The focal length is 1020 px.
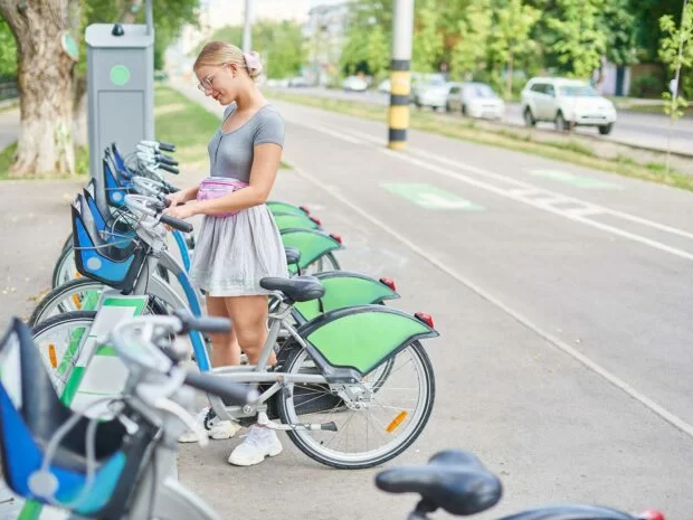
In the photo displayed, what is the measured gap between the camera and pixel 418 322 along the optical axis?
184 inches

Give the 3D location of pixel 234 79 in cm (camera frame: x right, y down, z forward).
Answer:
(-48, -77, 435)

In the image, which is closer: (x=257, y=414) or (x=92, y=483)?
(x=92, y=483)

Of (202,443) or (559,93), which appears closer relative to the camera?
(202,443)

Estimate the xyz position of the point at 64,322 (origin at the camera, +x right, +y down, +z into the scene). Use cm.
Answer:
(-123, 27, 443)

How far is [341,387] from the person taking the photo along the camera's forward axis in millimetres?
4621

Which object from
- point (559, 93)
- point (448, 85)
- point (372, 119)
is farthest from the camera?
point (448, 85)

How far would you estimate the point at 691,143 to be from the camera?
90.2 ft

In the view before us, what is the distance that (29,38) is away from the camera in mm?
15497

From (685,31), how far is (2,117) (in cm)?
2516

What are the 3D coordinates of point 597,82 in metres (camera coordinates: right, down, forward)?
(12.12, -8.59, 49.31)

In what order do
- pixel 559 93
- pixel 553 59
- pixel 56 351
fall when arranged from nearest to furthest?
1. pixel 56 351
2. pixel 559 93
3. pixel 553 59

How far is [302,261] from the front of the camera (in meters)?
6.31

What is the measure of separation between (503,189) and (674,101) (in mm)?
4883

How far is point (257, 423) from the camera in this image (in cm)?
464

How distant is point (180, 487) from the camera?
2452 millimetres

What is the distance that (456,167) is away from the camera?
64.0ft

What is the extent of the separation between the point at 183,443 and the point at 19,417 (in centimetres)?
268

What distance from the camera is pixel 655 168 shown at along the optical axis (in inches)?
806

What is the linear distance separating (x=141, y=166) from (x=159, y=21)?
1089 inches

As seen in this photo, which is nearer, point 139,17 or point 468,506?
point 468,506

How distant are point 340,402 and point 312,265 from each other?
265 cm

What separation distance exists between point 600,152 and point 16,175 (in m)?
13.8
